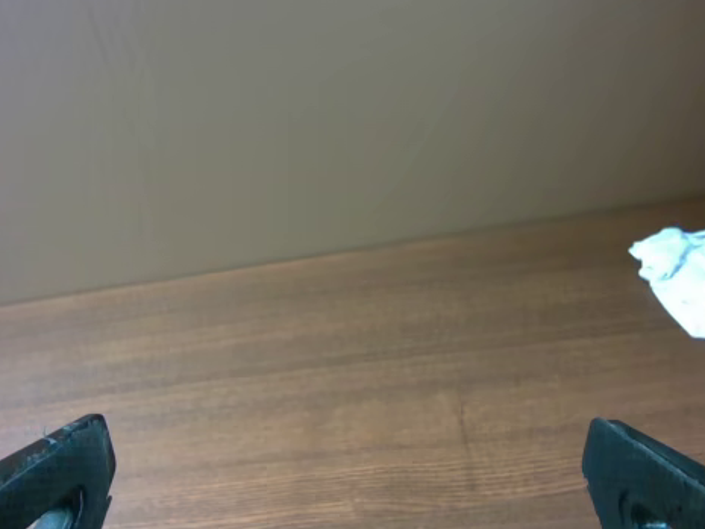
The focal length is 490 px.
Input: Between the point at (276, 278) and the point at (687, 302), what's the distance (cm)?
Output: 42.1 centimeters
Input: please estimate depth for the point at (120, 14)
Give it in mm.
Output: 495 millimeters
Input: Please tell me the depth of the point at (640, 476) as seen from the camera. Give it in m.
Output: 0.077 meters
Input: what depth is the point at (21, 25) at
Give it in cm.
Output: 49.8 centimeters
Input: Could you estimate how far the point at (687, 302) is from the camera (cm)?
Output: 41.5 centimeters
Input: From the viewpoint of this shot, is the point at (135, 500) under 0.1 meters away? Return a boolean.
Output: false
